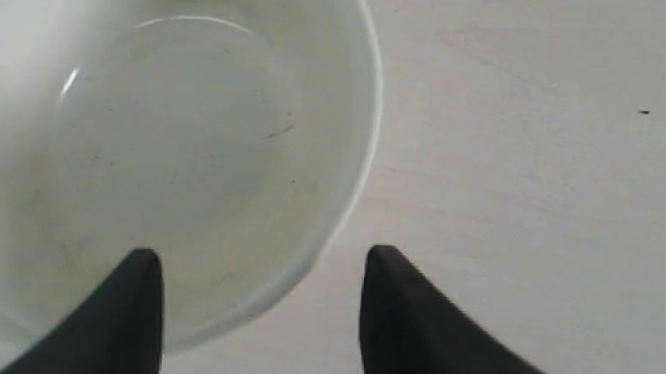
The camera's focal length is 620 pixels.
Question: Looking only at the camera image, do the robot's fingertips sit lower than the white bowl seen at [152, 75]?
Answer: yes

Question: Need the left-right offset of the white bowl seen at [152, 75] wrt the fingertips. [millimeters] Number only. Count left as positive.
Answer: 37

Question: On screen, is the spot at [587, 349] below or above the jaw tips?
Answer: below

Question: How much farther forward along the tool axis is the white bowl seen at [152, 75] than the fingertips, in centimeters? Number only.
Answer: 10.6

